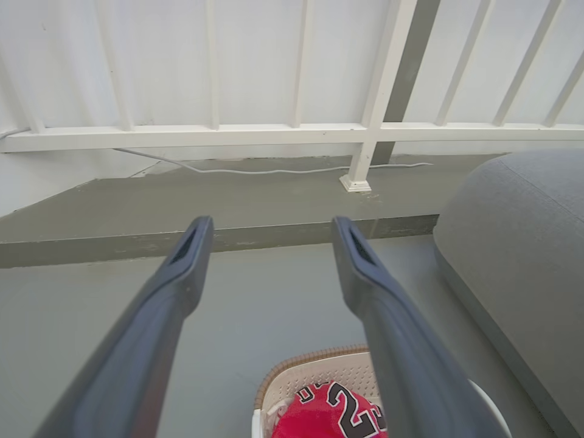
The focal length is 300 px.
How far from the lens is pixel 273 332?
58.6 centimetres

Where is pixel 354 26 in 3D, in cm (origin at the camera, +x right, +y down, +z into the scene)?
(17.4, -53.2, 81.0)

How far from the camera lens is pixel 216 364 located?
526 mm

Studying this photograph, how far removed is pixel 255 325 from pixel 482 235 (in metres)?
0.45

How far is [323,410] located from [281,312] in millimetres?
240

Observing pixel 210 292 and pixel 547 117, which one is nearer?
pixel 210 292

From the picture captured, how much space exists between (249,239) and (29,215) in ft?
1.75

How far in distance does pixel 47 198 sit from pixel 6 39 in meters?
0.37

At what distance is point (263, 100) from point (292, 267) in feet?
1.68

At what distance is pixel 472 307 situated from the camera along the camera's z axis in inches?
23.85

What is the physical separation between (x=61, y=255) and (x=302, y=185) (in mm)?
628

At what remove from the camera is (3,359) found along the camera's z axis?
0.47 m

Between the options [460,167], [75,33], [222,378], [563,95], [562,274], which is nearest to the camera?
[562,274]

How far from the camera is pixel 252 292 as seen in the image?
64.9cm

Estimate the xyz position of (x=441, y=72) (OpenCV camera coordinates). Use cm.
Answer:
(45.3, -44.6, 92.0)

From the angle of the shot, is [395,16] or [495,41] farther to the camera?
[495,41]

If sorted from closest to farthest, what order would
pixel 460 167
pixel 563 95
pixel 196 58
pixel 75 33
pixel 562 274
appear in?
pixel 562 274 → pixel 75 33 → pixel 196 58 → pixel 563 95 → pixel 460 167

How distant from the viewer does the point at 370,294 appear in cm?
8.0

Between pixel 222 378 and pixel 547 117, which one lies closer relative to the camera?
pixel 222 378

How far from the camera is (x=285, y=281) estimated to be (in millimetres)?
683

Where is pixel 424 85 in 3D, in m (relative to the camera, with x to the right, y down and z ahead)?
(0.408, -0.415, 0.937)

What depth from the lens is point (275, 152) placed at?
0.98m

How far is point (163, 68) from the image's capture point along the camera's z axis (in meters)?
0.76
